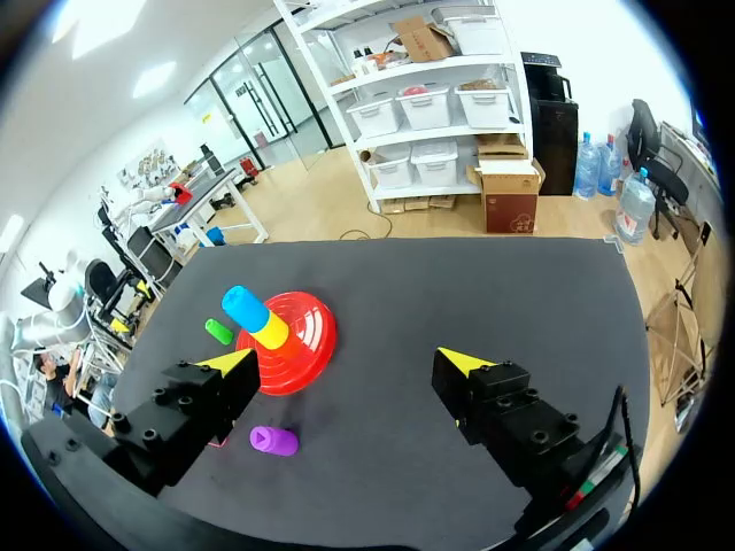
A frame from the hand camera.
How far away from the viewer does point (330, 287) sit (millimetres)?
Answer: approx. 406 mm
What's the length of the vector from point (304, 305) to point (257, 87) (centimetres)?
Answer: approx. 445.9 cm
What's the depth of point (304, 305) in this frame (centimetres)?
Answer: approx. 36.3 cm
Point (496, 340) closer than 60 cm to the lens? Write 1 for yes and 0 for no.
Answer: 1
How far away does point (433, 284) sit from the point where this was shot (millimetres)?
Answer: approx. 337 mm
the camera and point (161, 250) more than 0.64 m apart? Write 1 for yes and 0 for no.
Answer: 1
